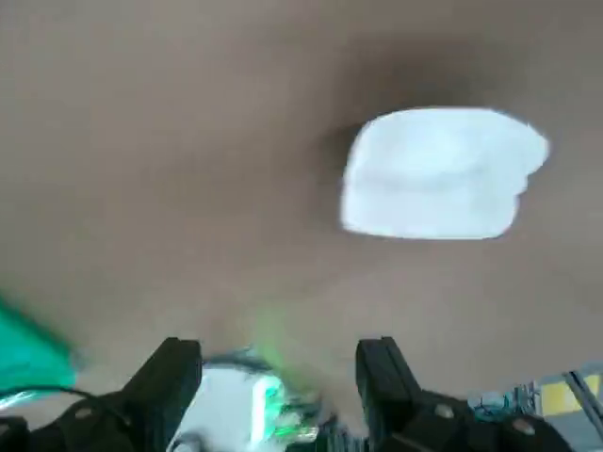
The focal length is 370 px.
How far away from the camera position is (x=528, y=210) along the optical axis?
359mm

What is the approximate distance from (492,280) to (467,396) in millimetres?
289

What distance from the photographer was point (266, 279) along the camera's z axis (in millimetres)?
408

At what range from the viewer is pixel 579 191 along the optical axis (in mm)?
346

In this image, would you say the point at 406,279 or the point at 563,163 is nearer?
the point at 563,163

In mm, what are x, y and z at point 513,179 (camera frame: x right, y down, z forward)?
(179, -43, 311)

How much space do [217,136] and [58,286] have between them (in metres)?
0.273

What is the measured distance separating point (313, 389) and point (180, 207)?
14.56 inches

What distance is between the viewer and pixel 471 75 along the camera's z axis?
275 mm

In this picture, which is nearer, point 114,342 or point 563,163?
point 563,163

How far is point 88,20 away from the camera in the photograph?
24.6 centimetres

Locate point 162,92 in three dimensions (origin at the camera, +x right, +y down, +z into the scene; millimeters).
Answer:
(-109, -105, 278)

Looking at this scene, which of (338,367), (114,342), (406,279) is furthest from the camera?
(338,367)

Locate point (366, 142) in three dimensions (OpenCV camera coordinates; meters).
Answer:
(0.047, -0.066, 0.276)

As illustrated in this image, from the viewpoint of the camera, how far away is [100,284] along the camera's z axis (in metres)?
0.409

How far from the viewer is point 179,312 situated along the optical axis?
1.448 feet

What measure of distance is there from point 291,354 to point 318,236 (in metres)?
0.215

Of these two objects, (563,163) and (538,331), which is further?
(538,331)

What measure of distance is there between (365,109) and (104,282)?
1.096 ft

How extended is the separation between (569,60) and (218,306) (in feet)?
1.339

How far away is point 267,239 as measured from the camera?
0.372m

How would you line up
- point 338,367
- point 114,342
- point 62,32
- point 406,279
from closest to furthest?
point 62,32, point 406,279, point 114,342, point 338,367

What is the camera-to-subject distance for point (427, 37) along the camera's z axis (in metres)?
0.258
